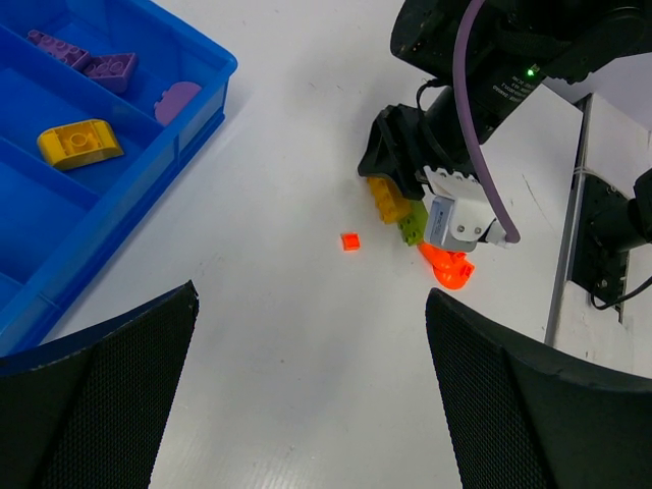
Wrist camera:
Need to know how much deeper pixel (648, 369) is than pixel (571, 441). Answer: Roughly 47 centimetres
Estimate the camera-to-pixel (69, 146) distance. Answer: Roughly 35 centimetres
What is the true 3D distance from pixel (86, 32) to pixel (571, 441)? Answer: Roughly 52 centimetres
